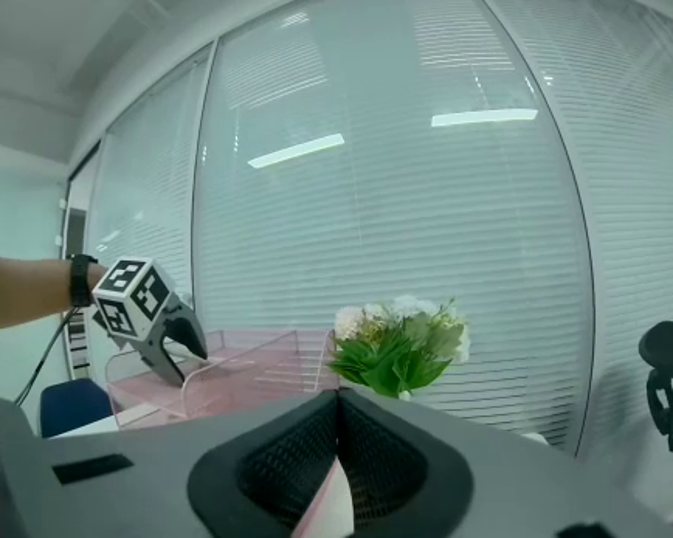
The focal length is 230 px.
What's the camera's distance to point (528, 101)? 42.1cm.
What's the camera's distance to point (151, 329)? 26.7cm.
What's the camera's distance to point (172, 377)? 28.7cm.
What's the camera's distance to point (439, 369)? 33.4cm.
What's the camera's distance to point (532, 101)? 41.7cm.
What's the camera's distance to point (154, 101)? 92.6cm.
